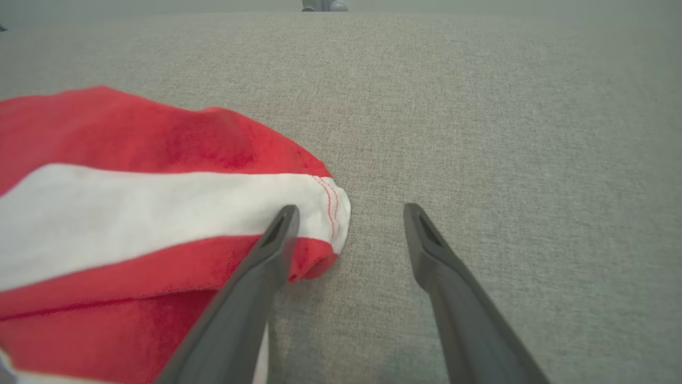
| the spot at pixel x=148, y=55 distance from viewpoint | 228 millimetres |
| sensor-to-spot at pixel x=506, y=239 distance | 124 millimetres |
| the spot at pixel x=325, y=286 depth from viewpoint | 119 millimetres |
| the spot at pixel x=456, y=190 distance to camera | 139 millimetres |
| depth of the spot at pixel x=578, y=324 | 106 millimetres |
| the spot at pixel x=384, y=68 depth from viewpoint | 195 millimetres |
